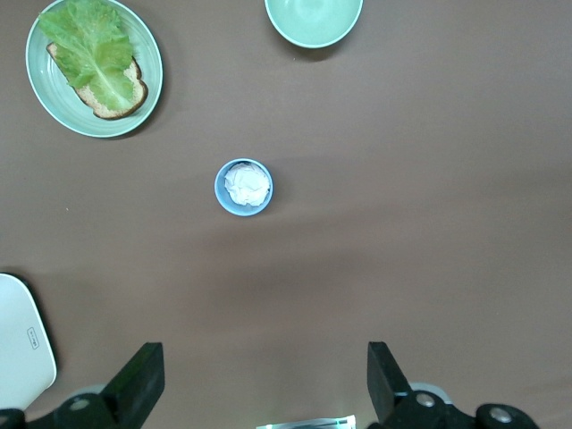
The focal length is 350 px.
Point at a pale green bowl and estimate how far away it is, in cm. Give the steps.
Location: (308, 22)
Opposite edges: (273, 24), (354, 24)
Span in the image = 354 − 273 = 81 px
Physical span ≈ 11.4 cm
Distance = focal length × physical span / span in the image = 350 × 11.4 / 81 = 49.3 cm
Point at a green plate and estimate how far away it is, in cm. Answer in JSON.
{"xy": [56, 96], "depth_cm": 52.8}
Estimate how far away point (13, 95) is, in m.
0.541
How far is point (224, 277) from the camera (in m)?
0.608
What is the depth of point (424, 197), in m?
0.582
